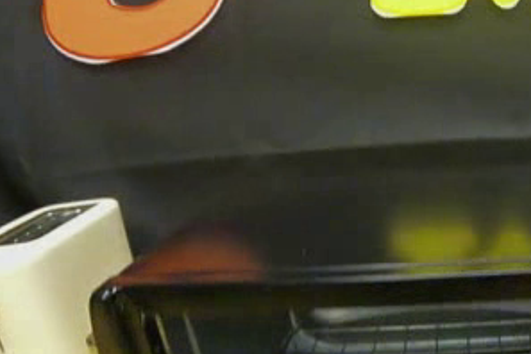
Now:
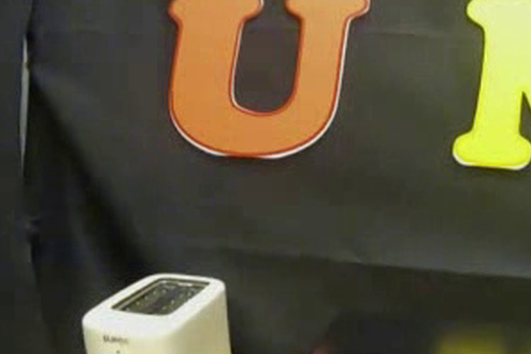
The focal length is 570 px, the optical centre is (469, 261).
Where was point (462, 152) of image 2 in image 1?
[383, 3]
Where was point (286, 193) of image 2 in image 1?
[184, 91]
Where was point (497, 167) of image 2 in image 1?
[428, 14]
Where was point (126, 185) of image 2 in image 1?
[11, 122]
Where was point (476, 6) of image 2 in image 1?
out of view
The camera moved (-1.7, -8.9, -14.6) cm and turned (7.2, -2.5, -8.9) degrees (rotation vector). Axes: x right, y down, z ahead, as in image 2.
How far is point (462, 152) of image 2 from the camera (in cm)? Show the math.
Match in image 1: (383, 3)
Lens distortion: too large to triangulate
Estimated depth ≈ 76.2 cm
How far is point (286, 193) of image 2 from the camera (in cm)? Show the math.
Match in image 1: (184, 91)
Lens distortion: too large to triangulate
Estimated depth ≈ 75.8 cm
